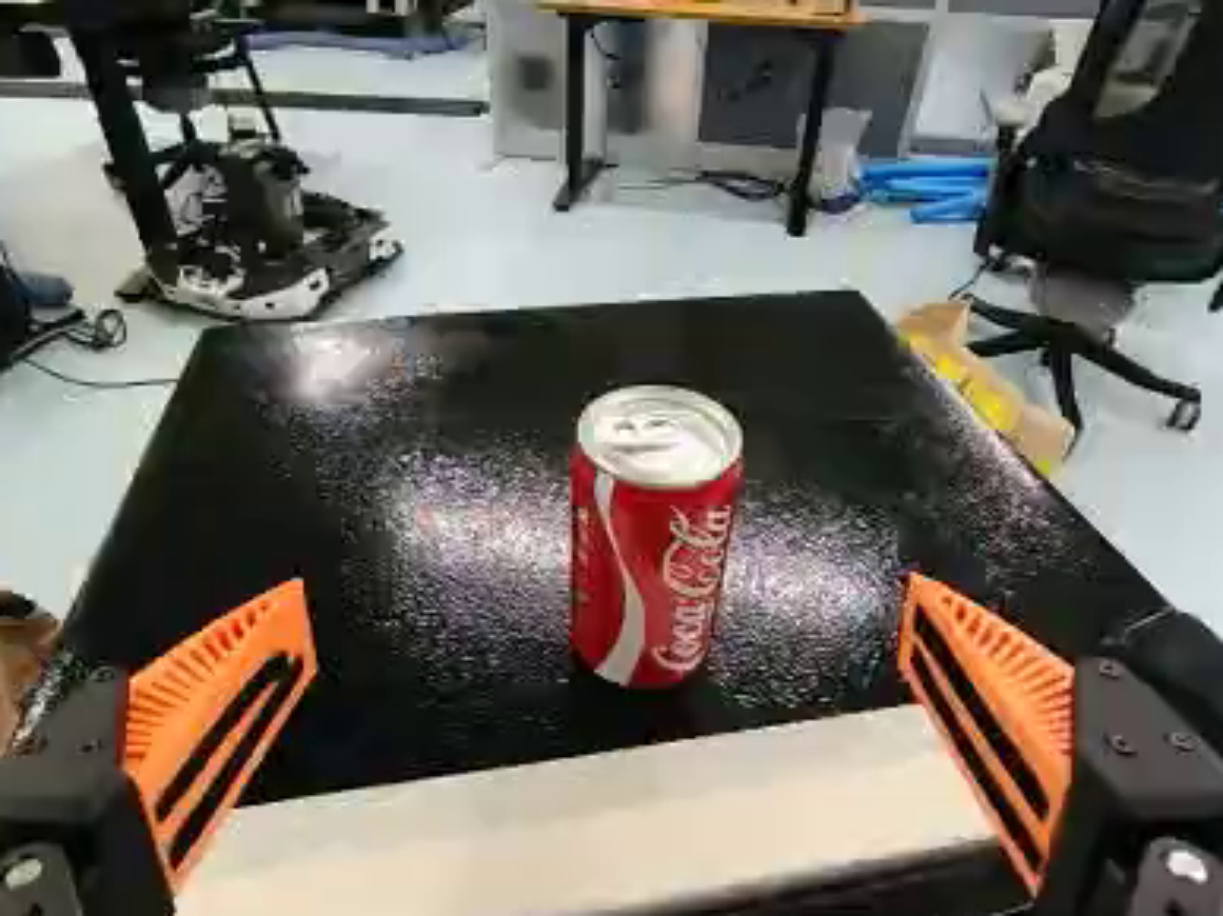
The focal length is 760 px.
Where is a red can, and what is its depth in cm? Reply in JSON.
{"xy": [655, 469], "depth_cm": 23.2}
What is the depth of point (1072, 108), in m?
1.600
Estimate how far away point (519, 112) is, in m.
3.148
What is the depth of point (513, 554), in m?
0.342
